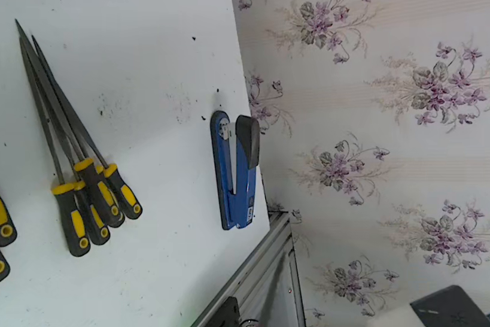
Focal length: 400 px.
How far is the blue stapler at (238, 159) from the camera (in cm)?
52.9
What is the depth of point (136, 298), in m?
0.434
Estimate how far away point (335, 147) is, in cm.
69.8
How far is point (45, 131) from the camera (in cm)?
33.9
